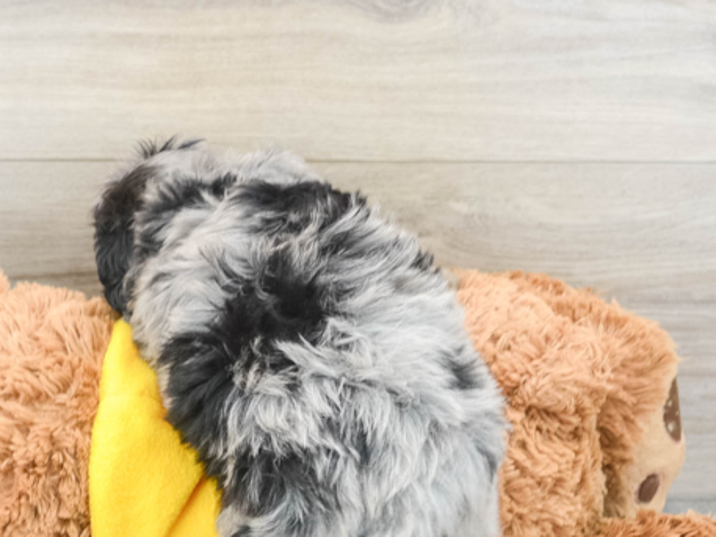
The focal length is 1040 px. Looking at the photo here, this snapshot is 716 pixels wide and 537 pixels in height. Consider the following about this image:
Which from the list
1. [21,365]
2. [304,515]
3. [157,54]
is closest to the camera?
[304,515]

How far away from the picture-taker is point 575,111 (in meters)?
0.93

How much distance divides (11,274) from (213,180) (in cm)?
29

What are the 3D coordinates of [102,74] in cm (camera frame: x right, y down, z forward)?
(-22, -17, 89)

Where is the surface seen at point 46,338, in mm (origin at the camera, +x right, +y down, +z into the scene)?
(-231, 52, 757)

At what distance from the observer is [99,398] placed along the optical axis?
0.74 m

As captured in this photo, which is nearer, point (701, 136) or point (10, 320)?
point (10, 320)

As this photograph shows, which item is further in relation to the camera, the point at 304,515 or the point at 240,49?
the point at 240,49

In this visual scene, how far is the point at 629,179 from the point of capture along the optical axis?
0.95 metres

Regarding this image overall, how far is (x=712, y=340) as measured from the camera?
1.00m

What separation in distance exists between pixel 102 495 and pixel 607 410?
1.29 feet

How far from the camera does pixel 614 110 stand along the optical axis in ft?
3.06

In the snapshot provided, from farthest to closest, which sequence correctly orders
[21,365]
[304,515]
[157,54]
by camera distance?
[157,54]
[21,365]
[304,515]

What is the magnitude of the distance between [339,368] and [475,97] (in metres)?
0.37

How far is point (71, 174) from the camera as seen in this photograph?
913 millimetres

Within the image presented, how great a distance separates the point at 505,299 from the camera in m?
0.82

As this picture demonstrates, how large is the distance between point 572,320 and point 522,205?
15 centimetres

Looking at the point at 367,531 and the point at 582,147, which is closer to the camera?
the point at 367,531

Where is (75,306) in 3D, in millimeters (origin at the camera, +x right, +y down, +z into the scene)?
(-218, 29, 793)

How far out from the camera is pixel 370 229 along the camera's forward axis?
0.71m

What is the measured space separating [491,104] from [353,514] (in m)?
0.44

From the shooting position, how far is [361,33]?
90cm

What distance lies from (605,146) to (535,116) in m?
0.07
